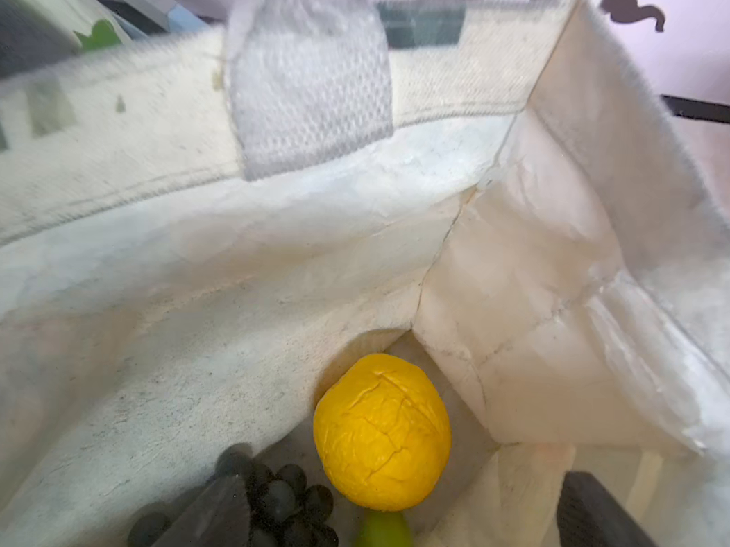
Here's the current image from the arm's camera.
Question: Which way should the grocery bag at pixel column 87, row 275 slide to reach the nearer side edge of the photo, right or left?
Answer: left

Question: Which side should I shove the grocery bag at pixel column 87, row 275 from, right or left, so it slides out of the frame across the more distant side edge?
Answer: left

